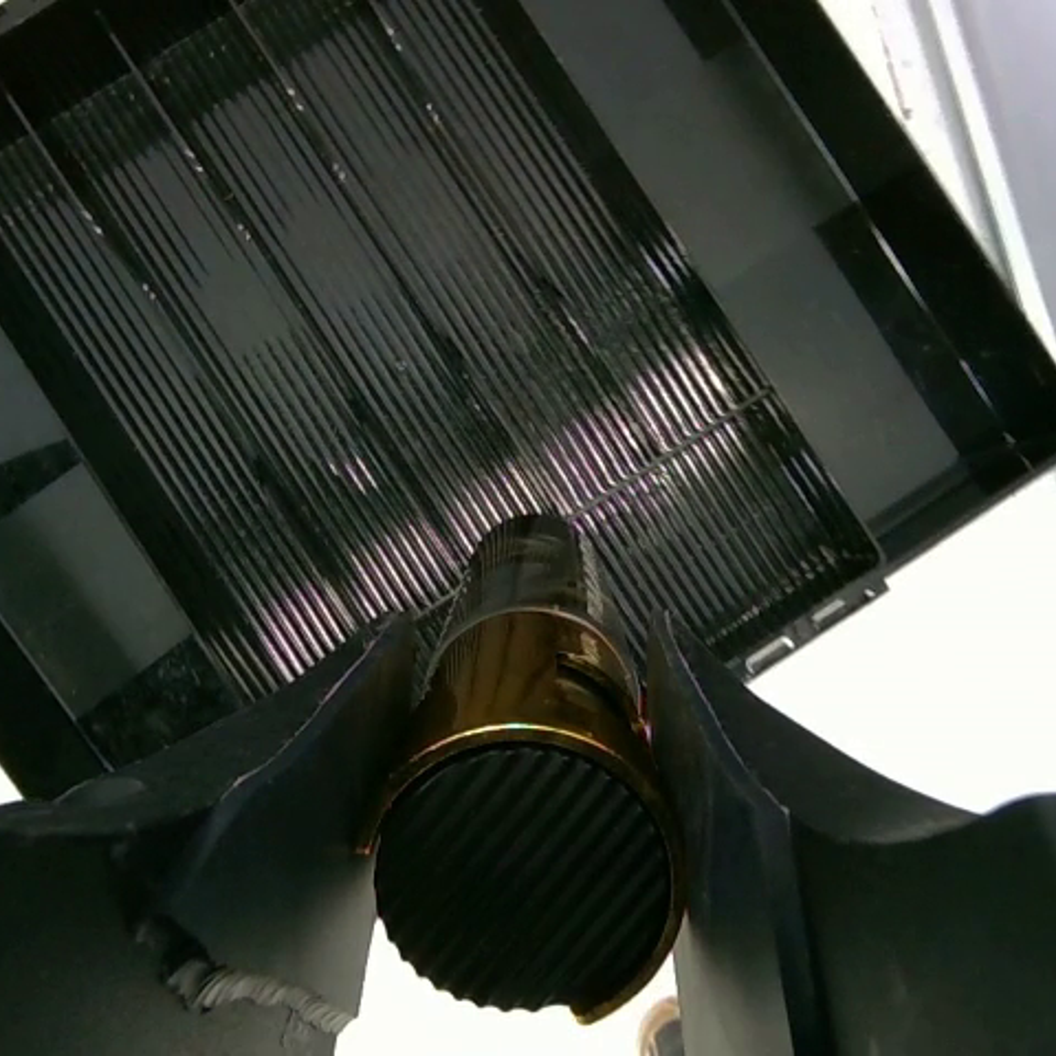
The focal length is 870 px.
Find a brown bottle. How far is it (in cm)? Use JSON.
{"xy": [524, 760], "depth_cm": 10.0}
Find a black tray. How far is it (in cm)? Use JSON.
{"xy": [964, 364], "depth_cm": 34.3}
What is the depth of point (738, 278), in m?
0.343
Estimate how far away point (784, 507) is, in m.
0.340
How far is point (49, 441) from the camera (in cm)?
33.2
